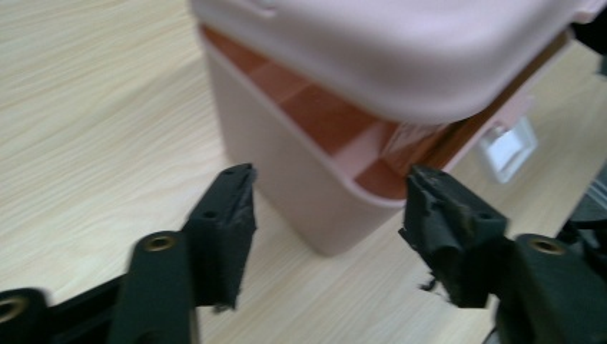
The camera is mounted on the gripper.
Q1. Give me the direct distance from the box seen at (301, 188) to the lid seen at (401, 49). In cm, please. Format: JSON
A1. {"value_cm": 10.9}

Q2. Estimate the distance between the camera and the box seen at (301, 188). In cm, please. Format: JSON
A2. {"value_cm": 18.7}

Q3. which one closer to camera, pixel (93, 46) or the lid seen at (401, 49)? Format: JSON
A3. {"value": "lid seen at (401, 49)"}

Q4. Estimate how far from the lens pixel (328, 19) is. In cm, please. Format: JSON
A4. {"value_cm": 10.2}

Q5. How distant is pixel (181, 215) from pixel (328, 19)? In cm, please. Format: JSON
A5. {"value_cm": 19.9}

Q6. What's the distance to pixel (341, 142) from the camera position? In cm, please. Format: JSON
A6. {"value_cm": 29.8}

